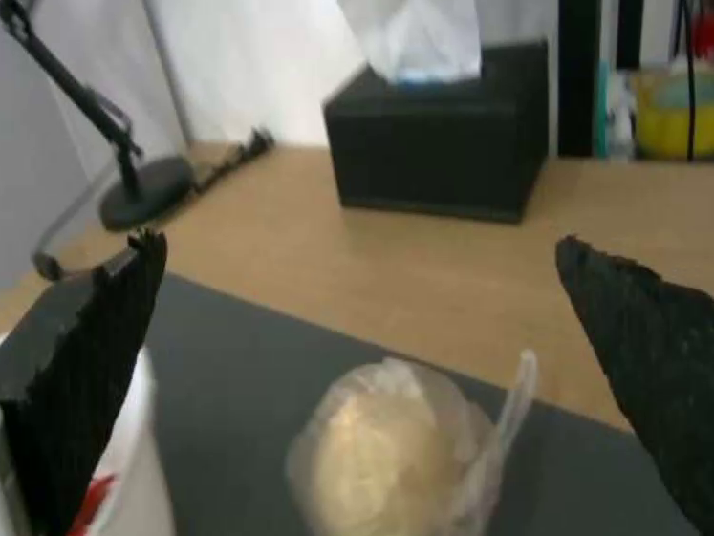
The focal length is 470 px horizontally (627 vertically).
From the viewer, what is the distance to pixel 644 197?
437 mm

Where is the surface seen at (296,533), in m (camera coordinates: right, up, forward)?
(-0.036, -0.118, 0.278)

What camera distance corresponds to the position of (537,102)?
0.469m

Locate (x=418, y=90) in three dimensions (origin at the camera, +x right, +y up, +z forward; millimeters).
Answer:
(61, 135, 474)

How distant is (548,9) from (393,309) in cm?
47.7

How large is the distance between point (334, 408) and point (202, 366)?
0.184m

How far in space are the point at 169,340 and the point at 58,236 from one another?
746mm

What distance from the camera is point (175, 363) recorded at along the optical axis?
414 mm

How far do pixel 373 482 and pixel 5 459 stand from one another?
191mm

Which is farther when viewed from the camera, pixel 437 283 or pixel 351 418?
pixel 437 283

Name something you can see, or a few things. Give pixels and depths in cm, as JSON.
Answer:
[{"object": "black tissue box", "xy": [440, 129], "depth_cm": 45.4}]

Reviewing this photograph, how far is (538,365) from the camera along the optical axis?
32.7 cm

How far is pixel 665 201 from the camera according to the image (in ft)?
1.397

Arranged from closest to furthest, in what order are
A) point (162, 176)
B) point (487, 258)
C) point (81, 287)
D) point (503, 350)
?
point (81, 287)
point (503, 350)
point (487, 258)
point (162, 176)

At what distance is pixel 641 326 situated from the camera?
9.6 cm

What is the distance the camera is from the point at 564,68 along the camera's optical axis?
23.83 inches

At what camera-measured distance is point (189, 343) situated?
1.410 ft

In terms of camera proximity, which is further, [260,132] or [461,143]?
[260,132]
